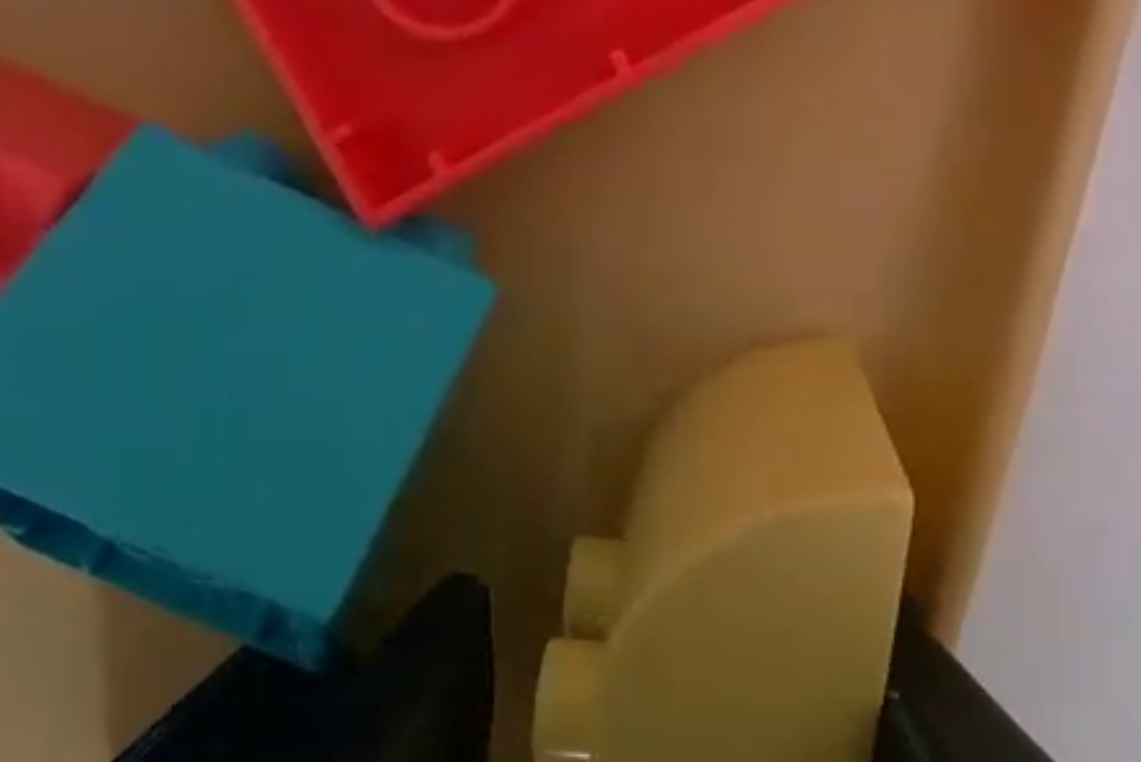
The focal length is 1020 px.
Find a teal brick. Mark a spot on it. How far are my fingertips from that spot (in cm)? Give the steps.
Where the fingertips would meet: at (656, 625), depth ≈ 9.5 cm
Teal brick: at (193, 404), depth ≈ 7.1 cm
Forward = object depth - fingertip depth = 7.1 - 9.5 = -2.4 cm
Right of the fingertips ≈ -3.3 cm
Down from the fingertips ≈ -2.4 cm
Total distance = √(forward² + right² + down²) = √((-2.4)² + (-3.3)² + (-2.4)²) = 4.7 cm
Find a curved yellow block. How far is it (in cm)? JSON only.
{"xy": [747, 599], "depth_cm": 6.9}
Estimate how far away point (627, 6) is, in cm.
7.9
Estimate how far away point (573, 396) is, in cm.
9.9
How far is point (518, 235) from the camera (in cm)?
9.5
